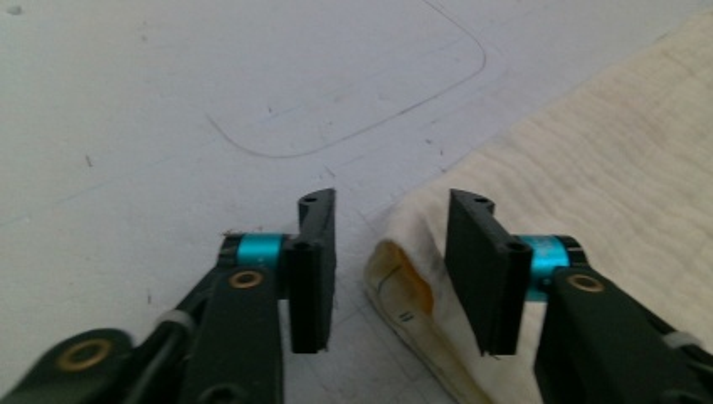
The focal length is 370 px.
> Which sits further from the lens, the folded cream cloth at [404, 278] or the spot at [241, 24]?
spot at [241, 24]
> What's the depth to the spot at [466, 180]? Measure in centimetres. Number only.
12.4
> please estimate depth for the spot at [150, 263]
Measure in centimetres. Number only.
10.7
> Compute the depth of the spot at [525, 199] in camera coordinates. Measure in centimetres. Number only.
13.4
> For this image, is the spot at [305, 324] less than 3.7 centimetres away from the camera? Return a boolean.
False
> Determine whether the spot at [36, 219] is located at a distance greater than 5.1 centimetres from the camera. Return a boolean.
True
